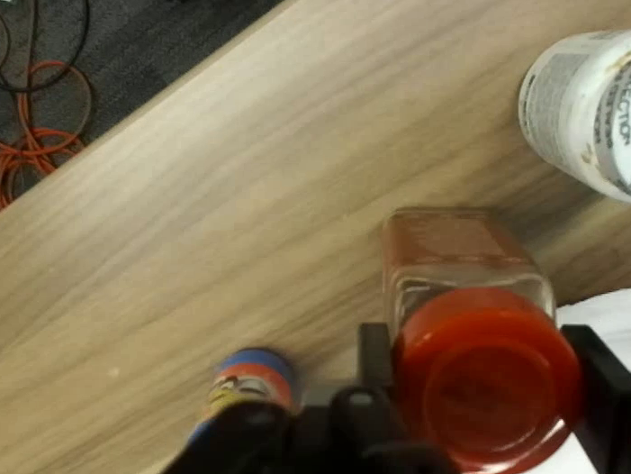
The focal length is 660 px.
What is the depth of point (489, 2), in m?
0.223
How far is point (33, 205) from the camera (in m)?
0.246
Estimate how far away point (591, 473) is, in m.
0.283
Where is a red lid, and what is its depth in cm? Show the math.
Position in the image: (487, 387)
Edges: (412, 315), (561, 442)
Size in the image = sqrt((561 - 412)^2 + (442 - 315)^2) = 196 px
True size: about 4.4 cm
Distance = focal length * true size / size in the image = 660 * 4.4 / 196 = 14.8 cm
